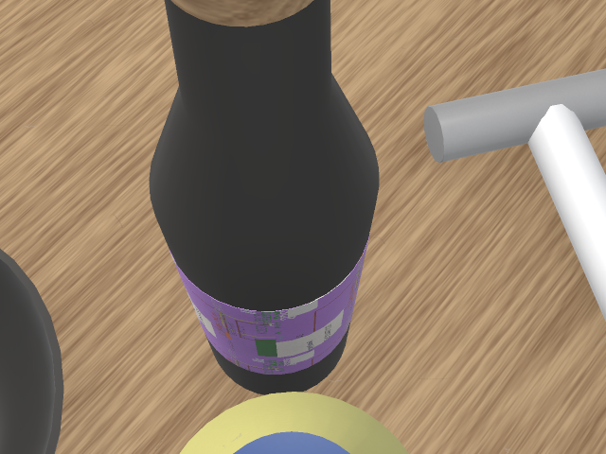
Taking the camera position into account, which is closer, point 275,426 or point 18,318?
point 275,426

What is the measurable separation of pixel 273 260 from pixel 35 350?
0.15 meters

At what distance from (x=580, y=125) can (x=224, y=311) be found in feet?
0.68

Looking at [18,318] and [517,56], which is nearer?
[18,318]

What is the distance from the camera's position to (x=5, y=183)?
34.4cm

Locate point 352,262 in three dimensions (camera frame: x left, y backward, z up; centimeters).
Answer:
(-1.3, -19.7, -1.0)

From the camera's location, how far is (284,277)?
0.582 ft

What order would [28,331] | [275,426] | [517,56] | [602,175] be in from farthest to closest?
1. [517,56]
2. [602,175]
3. [28,331]
4. [275,426]

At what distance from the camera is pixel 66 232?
1.096ft

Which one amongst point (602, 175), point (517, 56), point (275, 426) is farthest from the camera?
point (517, 56)

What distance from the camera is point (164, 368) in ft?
1.01

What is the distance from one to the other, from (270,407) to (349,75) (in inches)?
9.28

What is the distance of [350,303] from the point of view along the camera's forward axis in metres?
0.24

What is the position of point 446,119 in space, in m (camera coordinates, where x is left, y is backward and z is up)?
(-0.065, -0.329, 0.048)

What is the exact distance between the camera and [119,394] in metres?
0.30

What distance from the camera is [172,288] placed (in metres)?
0.32

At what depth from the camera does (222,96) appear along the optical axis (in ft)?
0.44

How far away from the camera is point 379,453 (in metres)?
0.16

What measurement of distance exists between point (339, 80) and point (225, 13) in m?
0.26

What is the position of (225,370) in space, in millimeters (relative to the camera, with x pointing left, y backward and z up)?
(31, -298, -58)

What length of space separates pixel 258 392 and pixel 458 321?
92 millimetres

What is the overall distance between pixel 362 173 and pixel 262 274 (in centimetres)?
3.4

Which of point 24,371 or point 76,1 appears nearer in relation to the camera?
point 24,371
